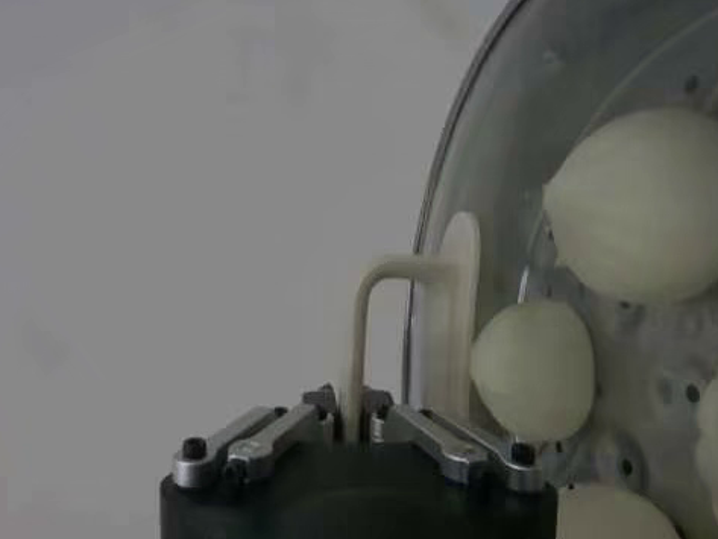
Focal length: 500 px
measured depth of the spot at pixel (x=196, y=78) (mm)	475
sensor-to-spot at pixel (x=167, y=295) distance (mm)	469
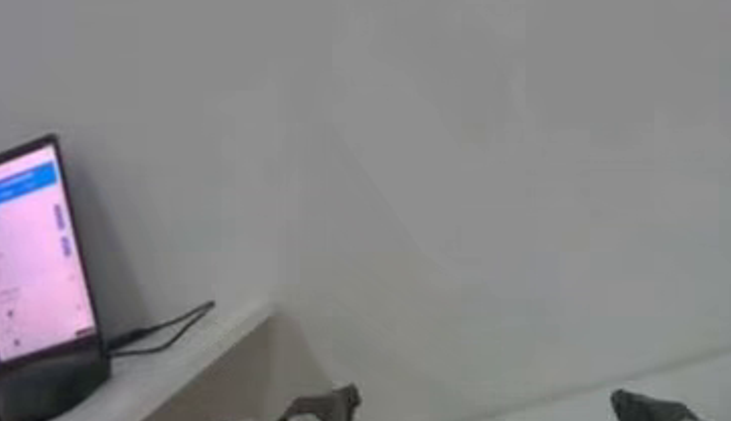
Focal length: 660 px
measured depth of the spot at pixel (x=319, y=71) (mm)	727
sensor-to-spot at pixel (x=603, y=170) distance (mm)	662
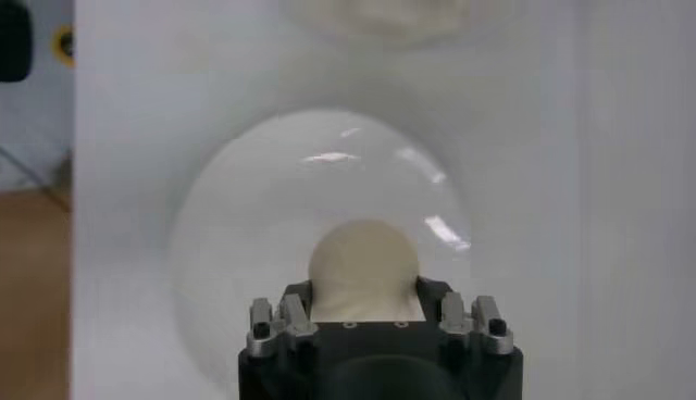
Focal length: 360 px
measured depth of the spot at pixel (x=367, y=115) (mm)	396
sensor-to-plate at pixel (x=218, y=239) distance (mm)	344
